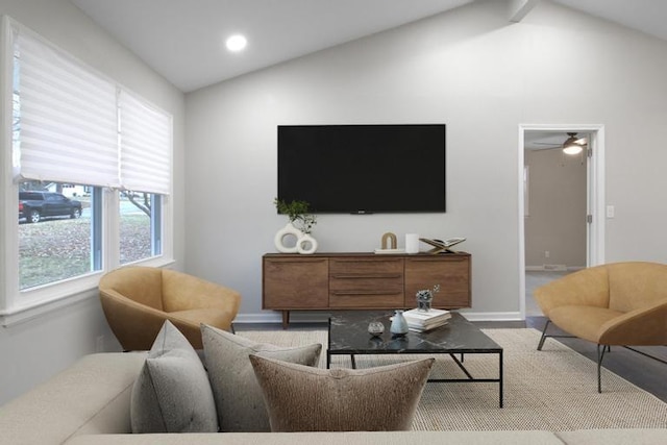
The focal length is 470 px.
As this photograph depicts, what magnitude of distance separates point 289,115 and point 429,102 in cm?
145

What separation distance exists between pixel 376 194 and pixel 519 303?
6.02ft

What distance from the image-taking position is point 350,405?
0.96 metres

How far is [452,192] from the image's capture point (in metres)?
4.84

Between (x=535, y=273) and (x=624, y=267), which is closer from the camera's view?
(x=624, y=267)

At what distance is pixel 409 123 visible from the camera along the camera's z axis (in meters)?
4.83

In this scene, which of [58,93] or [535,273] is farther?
[535,273]

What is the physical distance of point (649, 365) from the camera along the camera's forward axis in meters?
3.38

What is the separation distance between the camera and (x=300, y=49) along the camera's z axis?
4609 mm

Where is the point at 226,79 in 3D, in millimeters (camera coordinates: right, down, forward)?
(-1084, -1449, 4793)

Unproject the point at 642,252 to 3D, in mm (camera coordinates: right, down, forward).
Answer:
(3166, 310, 4840)

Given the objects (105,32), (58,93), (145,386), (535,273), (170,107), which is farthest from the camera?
(535,273)

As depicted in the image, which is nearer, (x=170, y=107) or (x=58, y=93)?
(x=58, y=93)

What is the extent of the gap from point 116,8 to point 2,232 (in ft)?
5.32

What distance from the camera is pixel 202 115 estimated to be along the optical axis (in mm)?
4828

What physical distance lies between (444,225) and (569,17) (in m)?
2.49

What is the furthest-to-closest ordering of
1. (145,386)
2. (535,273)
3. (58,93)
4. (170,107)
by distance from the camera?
(535,273)
(170,107)
(58,93)
(145,386)

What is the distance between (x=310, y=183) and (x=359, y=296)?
49.3 inches

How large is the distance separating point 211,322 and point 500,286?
3.07 meters

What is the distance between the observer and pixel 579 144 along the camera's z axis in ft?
21.2

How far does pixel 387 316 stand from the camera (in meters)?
3.29

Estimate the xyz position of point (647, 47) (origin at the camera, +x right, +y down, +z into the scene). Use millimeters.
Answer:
(3209, -1788, 4824)

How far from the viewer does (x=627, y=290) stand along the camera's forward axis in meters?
3.46
